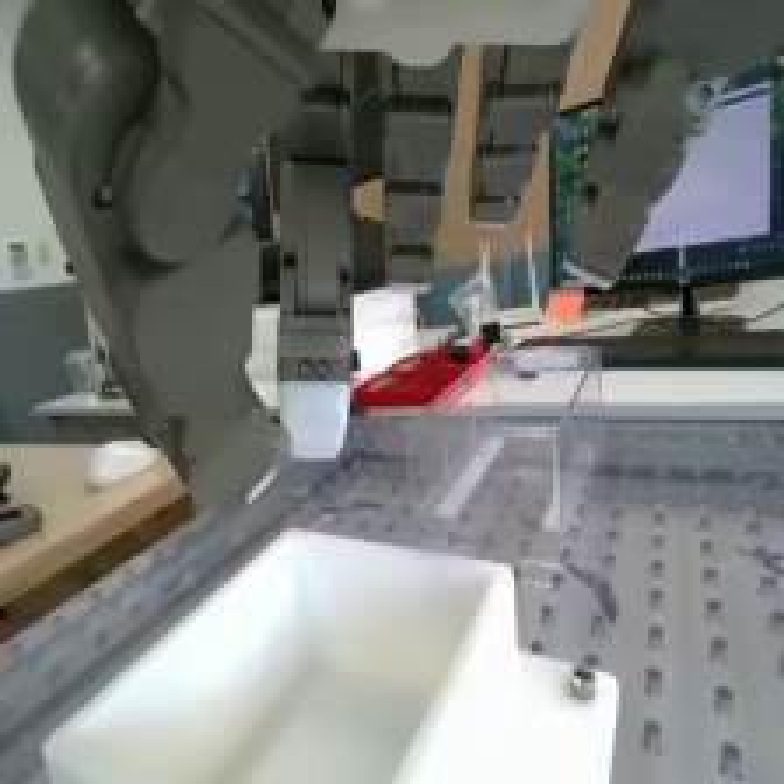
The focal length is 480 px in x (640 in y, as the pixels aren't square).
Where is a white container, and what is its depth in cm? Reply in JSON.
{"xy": [327, 659], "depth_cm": 20.1}
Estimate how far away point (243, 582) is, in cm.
18.1
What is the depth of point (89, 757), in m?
0.128
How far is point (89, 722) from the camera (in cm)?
13.8
